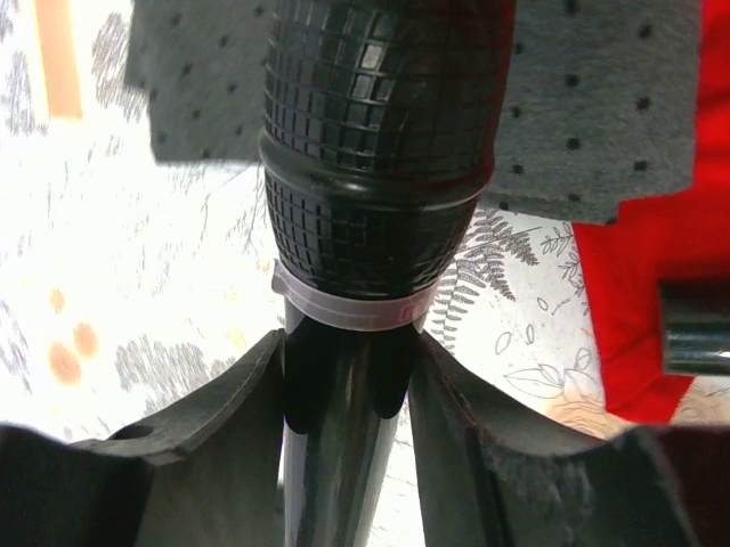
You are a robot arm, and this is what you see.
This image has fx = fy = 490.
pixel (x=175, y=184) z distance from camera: 11.3 inches.
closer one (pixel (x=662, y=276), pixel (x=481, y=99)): Pixel (x=481, y=99).
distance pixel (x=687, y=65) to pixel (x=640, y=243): 2.6 inches.
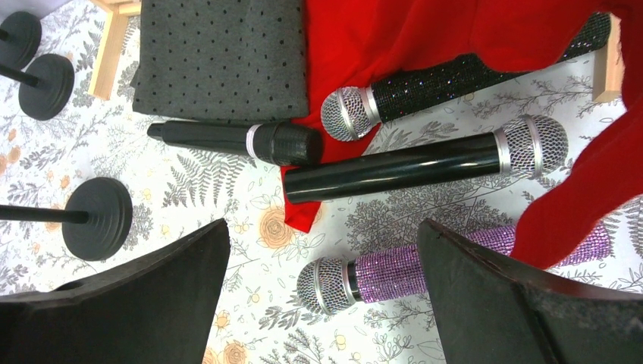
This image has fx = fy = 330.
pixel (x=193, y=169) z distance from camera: 15.8 inches.
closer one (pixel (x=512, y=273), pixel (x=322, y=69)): Pixel (x=512, y=273).
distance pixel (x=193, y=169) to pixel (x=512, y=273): 15.1 inches.
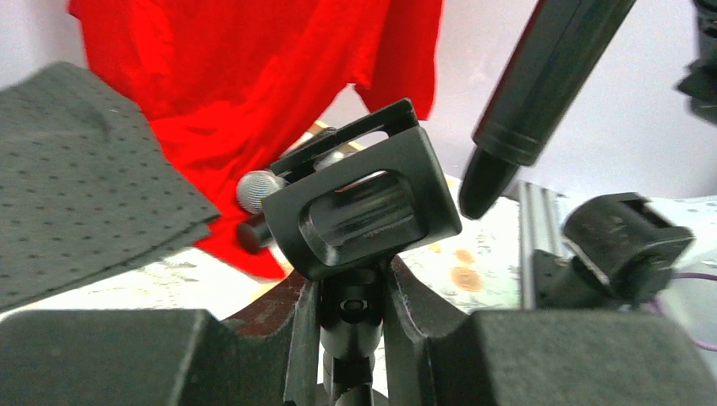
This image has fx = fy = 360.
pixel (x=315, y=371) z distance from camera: 4.0 inches.
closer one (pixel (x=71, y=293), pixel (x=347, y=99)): Pixel (x=71, y=293).
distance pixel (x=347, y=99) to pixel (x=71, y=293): 20.6 inches.
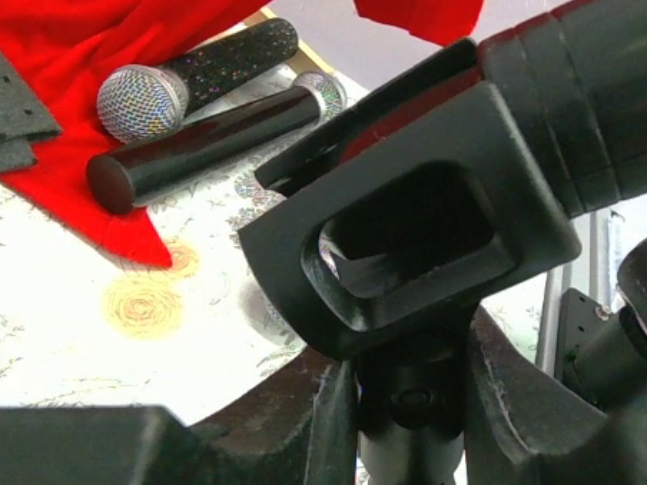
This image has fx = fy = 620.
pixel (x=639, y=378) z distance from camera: 15.0 inches.
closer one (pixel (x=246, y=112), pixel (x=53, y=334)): Pixel (x=53, y=334).
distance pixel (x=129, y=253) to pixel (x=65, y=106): 4.5 inches.
